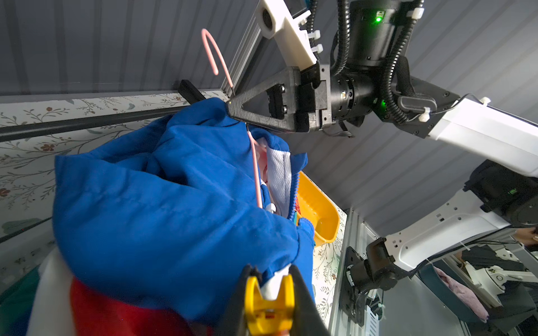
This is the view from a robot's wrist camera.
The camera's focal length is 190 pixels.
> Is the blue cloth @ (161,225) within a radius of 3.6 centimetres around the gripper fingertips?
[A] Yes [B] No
[B]
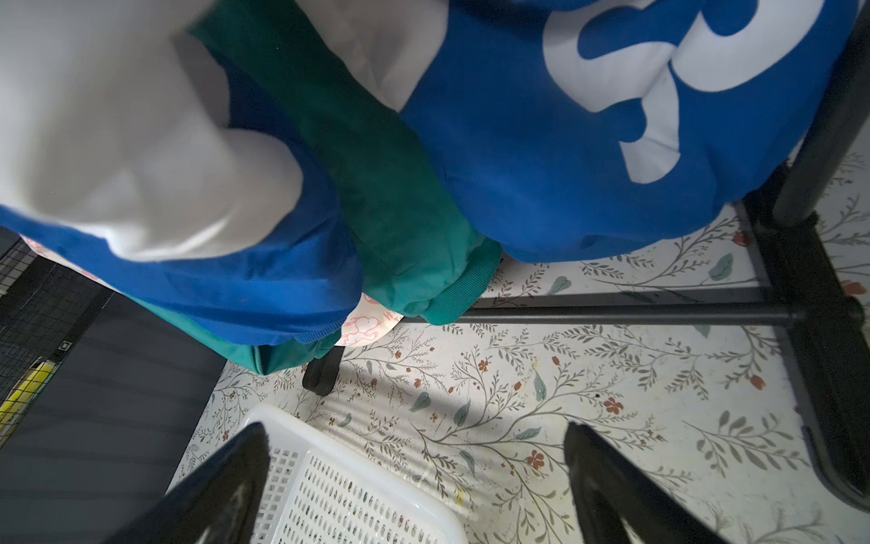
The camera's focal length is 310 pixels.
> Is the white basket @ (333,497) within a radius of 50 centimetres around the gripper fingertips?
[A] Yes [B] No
[A]
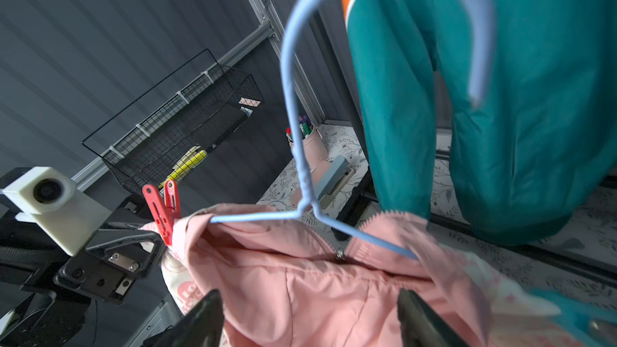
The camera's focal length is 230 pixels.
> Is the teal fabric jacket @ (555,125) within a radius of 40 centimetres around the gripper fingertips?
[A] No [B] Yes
[B]
